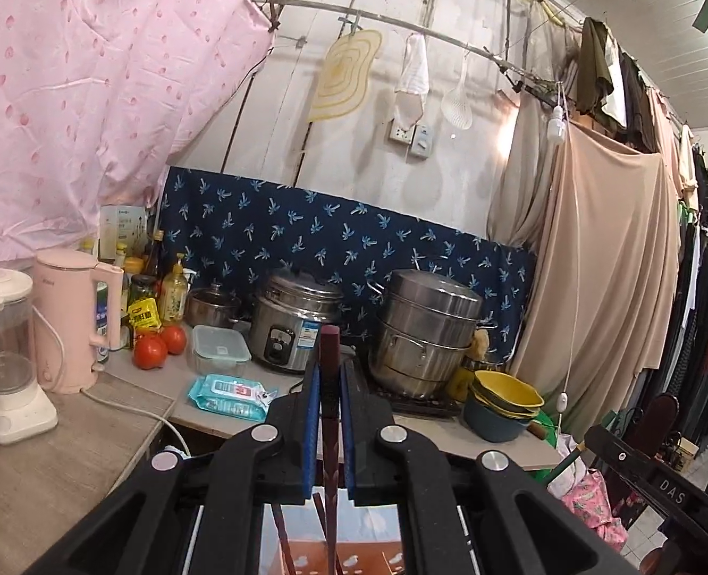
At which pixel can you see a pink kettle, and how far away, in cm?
(74, 316), 39.3 cm

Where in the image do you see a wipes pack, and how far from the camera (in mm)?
[230, 391], 624 mm

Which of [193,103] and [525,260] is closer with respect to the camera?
[193,103]

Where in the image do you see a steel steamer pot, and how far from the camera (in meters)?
(422, 332), 0.807 meters

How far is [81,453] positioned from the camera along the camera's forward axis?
0.302m

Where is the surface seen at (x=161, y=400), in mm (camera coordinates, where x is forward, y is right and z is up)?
(520, -365, -220)

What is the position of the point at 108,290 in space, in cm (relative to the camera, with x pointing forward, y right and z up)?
(43.3, -40.7, -0.6)

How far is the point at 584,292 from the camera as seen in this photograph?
1070 mm

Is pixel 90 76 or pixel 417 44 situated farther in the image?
pixel 417 44

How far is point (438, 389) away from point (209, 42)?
4.102 feet

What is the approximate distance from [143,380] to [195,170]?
0.746m

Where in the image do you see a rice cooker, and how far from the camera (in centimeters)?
[294, 332], 83.7 centimeters

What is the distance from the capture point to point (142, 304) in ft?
2.538

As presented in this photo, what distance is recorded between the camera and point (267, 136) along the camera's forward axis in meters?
1.101

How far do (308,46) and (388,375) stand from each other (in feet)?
4.081

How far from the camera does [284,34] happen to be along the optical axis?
1.006 m

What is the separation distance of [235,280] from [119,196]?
50.5 cm

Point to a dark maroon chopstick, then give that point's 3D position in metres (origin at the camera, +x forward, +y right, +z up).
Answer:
(330,417), at (0.117, -0.008, -0.049)

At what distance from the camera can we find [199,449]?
0.550m

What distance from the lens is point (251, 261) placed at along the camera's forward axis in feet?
3.597

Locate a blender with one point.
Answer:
(5,354)

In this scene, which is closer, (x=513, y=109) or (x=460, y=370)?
(x=460, y=370)

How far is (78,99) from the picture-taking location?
0.410 m
